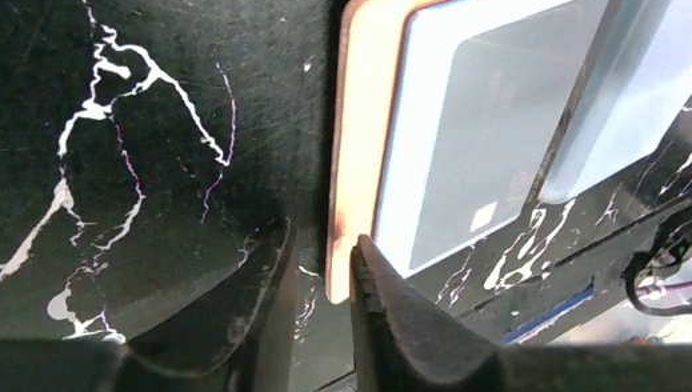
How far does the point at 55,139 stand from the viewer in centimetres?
9.4

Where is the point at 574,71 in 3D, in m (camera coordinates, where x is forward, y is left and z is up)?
(0.152, -0.060, 0.033)

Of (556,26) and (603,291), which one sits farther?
(603,291)

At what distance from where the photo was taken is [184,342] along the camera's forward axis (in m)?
0.077

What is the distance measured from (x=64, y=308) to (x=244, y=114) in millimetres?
59

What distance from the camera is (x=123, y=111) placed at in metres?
0.098

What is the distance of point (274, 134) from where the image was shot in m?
0.123

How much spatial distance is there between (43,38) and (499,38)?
0.089 metres

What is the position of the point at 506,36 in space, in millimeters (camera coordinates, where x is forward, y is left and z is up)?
(125, -35, 35)

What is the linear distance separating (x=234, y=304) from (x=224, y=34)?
0.046 metres

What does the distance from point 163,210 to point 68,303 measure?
0.098ft

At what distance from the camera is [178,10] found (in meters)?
0.090

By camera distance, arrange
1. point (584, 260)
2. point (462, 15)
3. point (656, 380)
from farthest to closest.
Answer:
point (584, 260) → point (462, 15) → point (656, 380)

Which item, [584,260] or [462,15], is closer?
[462,15]

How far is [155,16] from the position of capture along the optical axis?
8.9cm

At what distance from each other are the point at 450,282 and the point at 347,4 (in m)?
0.158

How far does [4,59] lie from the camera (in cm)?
8.0

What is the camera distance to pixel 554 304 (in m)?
0.377

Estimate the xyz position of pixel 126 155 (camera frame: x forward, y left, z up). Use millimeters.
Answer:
(105, 41, 8)

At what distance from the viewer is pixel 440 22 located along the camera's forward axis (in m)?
0.112

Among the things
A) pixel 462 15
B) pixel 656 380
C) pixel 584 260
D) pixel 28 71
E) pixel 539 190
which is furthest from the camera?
pixel 584 260

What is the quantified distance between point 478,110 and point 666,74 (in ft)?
0.255

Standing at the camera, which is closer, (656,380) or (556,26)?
(656,380)
